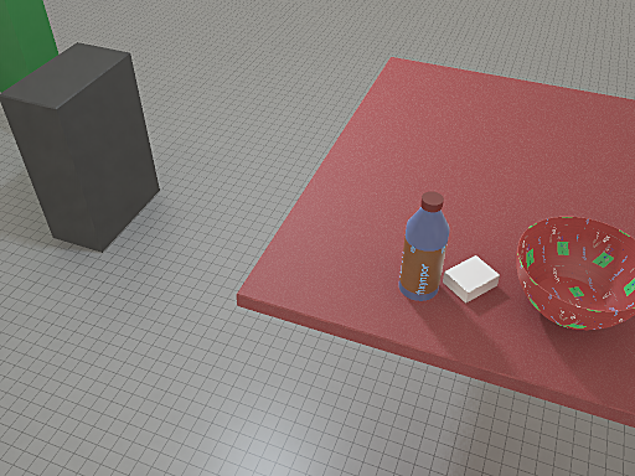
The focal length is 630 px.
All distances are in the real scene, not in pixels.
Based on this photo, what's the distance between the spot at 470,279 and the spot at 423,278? 8.5 cm
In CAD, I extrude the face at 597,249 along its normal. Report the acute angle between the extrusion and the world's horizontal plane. 25 deg
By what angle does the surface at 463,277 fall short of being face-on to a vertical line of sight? 1 deg
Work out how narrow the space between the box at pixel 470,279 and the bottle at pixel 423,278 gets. 0.9 cm
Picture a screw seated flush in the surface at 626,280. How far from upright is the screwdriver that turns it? 61 deg
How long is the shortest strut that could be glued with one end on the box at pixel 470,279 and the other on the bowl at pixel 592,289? 3.3 cm
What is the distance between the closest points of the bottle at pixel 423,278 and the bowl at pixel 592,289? 10.0 cm
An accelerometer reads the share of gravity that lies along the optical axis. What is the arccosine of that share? 47 deg
